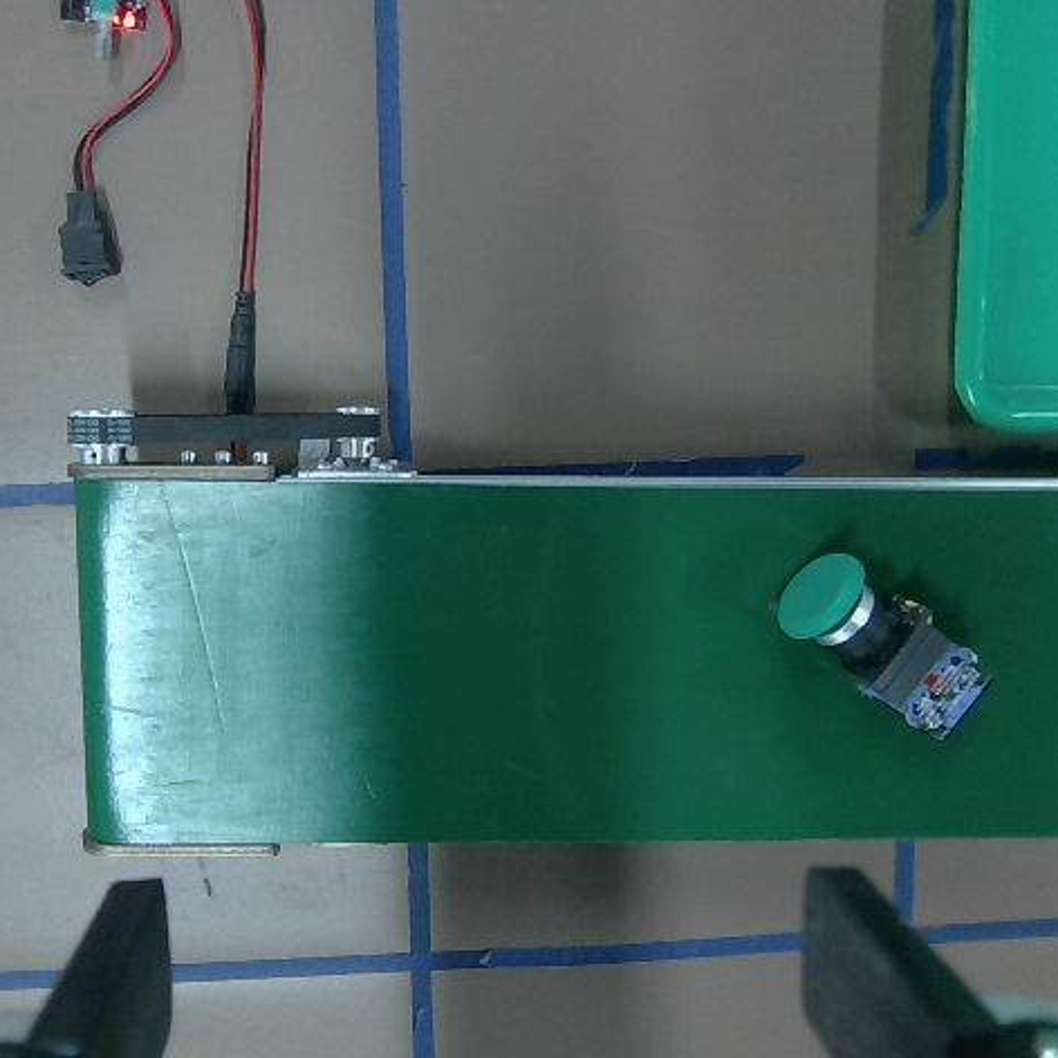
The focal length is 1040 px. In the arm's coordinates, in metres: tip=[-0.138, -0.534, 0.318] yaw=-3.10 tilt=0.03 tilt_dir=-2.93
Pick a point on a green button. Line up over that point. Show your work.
Green button: pixel (821, 597)
Where the gripper would land: (411, 600)
Gap right in the image ≈ 0.162 m
Gap up in the image ≈ -0.002 m
Image right, in the arm's axes = (cos(yaw), sin(yaw)) = (cos(-3.10), sin(-3.10)) = (-0.999, -0.042)
Image up, in the arm's axes = (-sin(yaw), cos(yaw)) = (0.042, -0.999)
Move = gap right · image right + gap up · image up = 0.162 · (-0.999, -0.042) + (-0.002) · (0.042, -0.999) = (-0.162, -0.005) m
New position = tip + move = (-0.138, -0.534) + (-0.162, -0.005) = (-0.300, -0.539) m
Distance to move = √((-0.162)² + (-0.005)²) = 0.162 m
Lined up to begin with (within 0.02 m)? 0.162 ≥ 0.02, so no
